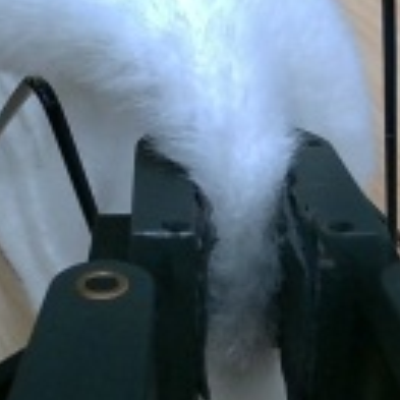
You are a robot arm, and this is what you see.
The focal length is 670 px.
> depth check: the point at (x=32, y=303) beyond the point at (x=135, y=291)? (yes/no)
yes
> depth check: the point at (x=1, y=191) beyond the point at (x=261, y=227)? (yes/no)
yes
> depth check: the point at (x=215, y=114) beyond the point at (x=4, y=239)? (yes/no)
no
